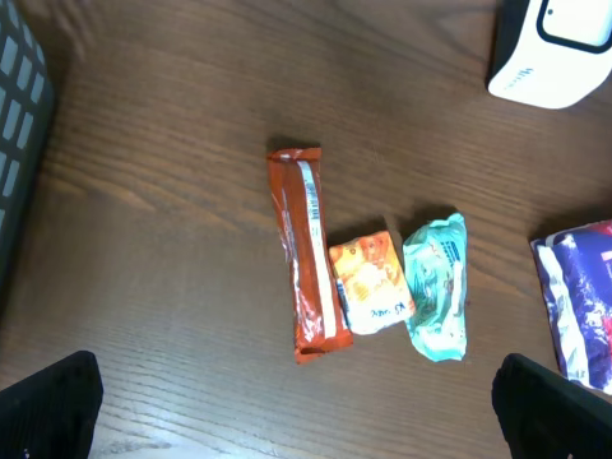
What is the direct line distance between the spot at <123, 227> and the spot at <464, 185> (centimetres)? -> Approximately 31.2 centimetres.
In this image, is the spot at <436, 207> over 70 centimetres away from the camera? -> No.
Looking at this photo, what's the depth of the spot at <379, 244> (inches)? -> Approximately 13.5 inches.
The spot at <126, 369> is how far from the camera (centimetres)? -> Approximately 33.5 centimetres.
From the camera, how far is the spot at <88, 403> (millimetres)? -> Approximately 93 millimetres.
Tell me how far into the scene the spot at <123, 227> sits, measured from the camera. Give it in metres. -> Approximately 0.348 metres.
